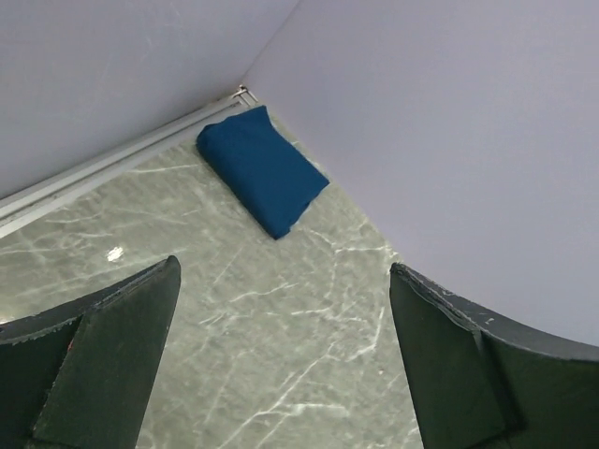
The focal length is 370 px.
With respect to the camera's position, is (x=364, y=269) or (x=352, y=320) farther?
(x=364, y=269)

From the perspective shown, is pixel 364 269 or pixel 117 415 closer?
pixel 117 415

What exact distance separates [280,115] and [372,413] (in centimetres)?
59.0

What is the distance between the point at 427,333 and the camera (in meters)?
0.108

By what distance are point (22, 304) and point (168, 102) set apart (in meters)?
0.340

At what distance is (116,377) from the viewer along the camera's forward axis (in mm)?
100

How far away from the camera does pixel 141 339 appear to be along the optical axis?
0.115 meters

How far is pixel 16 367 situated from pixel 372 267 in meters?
0.706

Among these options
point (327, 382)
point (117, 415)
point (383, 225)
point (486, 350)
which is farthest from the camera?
point (383, 225)

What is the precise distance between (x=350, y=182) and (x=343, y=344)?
35.1 centimetres

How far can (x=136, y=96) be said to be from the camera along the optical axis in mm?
462

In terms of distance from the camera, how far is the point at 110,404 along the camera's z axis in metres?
0.097

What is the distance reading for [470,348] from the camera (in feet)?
0.264

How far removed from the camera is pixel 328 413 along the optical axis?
1.682 ft

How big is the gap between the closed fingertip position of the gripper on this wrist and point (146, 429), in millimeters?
326

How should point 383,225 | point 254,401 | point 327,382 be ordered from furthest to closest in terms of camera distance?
1. point 383,225
2. point 327,382
3. point 254,401

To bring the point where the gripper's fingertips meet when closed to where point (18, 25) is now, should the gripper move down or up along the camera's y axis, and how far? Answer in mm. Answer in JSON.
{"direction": "up", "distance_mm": 160}

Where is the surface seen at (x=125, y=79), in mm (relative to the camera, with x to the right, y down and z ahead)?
(-195, -168, 412)

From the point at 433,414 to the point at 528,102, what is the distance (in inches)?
25.00

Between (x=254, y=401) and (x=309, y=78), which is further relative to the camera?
(x=309, y=78)

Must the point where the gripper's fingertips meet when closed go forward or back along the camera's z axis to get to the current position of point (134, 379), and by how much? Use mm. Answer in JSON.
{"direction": "back", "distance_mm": 39}

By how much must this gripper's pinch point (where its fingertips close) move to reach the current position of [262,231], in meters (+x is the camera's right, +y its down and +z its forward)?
(-0.052, -0.010, 0.449)

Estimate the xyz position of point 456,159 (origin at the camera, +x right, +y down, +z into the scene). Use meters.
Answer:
(0.293, -0.125, 0.674)

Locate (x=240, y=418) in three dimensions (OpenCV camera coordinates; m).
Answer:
(-0.069, 0.229, 0.434)

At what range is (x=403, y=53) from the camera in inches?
24.48

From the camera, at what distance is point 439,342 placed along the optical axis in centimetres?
9.8

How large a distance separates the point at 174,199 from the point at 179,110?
18.4 centimetres
